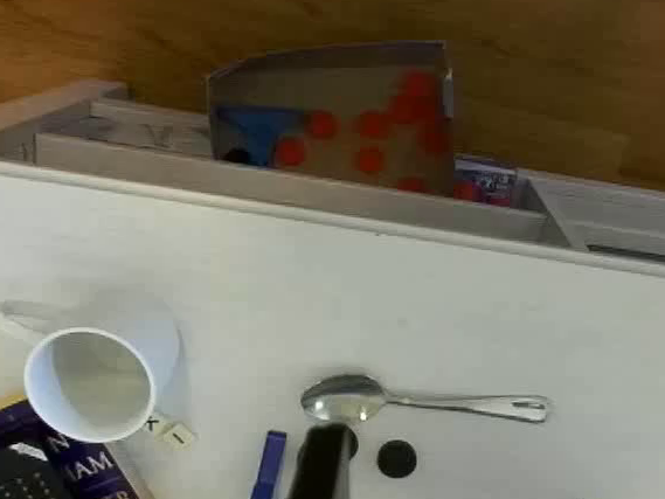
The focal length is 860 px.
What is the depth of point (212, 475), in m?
0.694
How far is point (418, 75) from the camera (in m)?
0.949
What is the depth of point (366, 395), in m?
0.650
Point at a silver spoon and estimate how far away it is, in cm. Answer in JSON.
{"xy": [346, 399], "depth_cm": 64.8}
